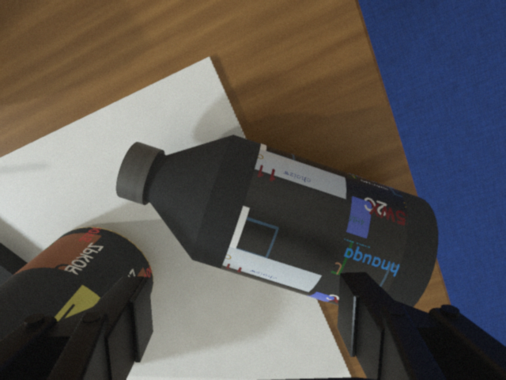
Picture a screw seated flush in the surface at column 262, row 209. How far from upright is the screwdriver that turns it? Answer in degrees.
28
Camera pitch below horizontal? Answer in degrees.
69
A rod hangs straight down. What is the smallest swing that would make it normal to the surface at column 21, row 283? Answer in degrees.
90
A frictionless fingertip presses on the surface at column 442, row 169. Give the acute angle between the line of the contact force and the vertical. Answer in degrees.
0
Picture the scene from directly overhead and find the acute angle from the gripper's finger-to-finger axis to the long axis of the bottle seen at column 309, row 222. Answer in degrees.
18
